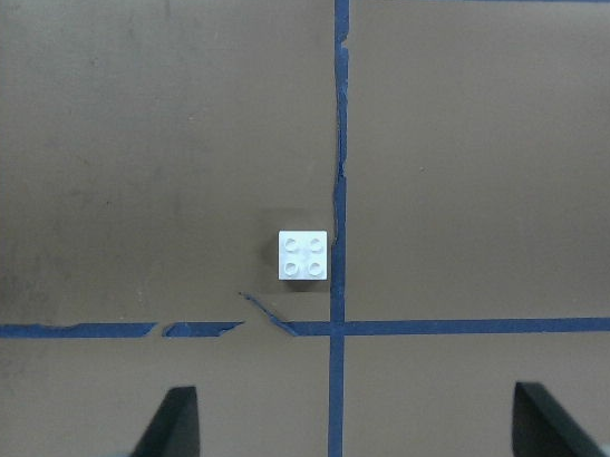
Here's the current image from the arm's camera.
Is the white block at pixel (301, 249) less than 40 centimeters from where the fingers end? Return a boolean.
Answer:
True
